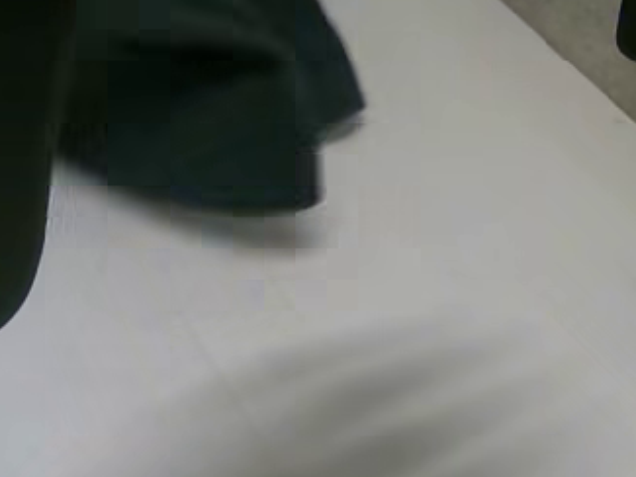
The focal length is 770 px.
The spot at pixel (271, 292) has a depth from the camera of 32 cm.
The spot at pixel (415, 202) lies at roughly 42 cm from the camera.
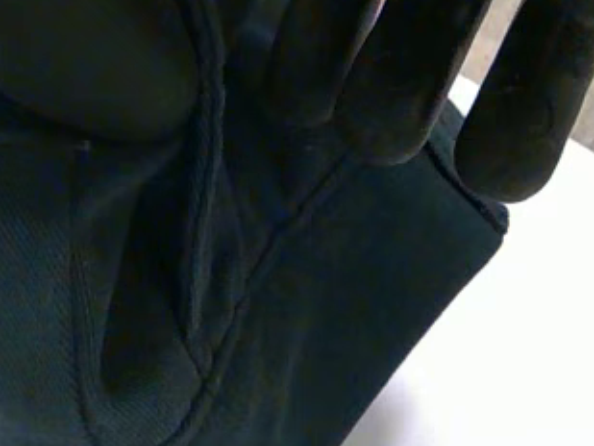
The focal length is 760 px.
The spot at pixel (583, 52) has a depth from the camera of 11 cm.
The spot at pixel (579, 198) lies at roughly 50 cm from the camera.
